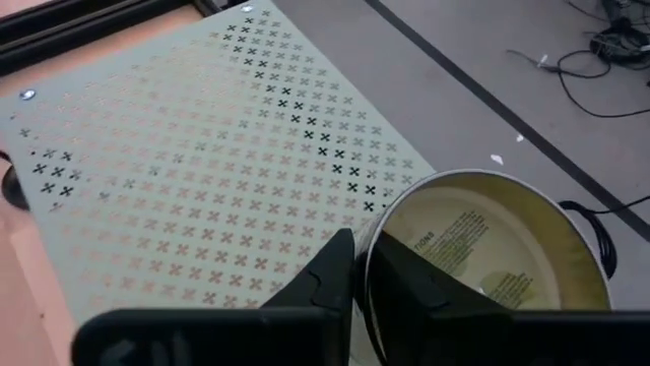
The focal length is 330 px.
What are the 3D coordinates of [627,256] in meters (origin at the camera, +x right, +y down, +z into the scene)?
(1.132, 0.267, 1.236)

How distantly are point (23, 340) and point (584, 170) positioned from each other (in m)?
1.804

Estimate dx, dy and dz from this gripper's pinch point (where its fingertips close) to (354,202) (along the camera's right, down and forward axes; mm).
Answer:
(5, -9, 85)

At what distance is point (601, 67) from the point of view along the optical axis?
1735mm

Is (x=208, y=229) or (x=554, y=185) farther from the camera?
(x=554, y=185)

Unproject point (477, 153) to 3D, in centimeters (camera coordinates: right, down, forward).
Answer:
(64.9, -14.3, 142.2)

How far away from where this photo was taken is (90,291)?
163 mm

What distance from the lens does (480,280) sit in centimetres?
11.8

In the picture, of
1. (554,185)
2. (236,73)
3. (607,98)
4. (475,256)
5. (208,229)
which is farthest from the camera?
(607,98)

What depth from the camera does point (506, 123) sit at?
4.953 feet

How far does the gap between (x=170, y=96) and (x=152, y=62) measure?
0.035 meters

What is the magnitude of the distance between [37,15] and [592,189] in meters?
1.791

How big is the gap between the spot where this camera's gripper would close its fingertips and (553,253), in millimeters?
69

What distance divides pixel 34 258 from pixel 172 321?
1.201 feet

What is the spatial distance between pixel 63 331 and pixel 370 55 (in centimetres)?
164.4

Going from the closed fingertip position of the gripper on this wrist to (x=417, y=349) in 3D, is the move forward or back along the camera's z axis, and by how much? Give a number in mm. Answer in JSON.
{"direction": "back", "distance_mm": 46}

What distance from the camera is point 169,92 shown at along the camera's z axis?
0.221 m

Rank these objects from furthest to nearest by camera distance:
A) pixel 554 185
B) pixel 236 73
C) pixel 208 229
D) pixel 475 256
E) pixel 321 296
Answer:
pixel 554 185 > pixel 236 73 > pixel 208 229 > pixel 475 256 > pixel 321 296

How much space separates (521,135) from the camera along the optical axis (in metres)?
1.489

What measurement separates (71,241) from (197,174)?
0.238ft

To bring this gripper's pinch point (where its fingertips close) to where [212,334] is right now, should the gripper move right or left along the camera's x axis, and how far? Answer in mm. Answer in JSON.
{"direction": "left", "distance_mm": 23}

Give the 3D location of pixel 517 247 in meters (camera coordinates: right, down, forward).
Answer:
(0.068, 0.022, 0.118)

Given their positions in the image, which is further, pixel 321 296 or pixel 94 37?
pixel 94 37

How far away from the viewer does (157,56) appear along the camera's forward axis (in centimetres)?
23.4

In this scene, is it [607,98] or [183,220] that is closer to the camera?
[183,220]

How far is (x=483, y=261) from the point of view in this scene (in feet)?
0.389

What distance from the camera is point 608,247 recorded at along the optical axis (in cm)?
124.7
